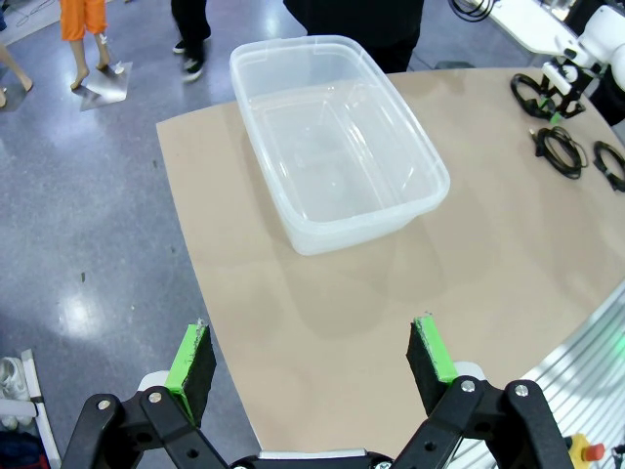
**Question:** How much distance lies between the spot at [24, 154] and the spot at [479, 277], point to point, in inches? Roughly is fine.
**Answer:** approx. 86 in

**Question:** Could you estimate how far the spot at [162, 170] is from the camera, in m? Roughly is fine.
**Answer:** approx. 1.54 m

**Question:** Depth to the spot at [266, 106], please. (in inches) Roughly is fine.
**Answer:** approx. 22 in

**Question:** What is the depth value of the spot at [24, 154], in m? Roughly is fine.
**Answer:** approx. 1.48 m

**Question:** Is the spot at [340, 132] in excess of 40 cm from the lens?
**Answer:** yep

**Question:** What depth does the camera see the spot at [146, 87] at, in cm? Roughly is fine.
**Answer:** approx. 177 cm

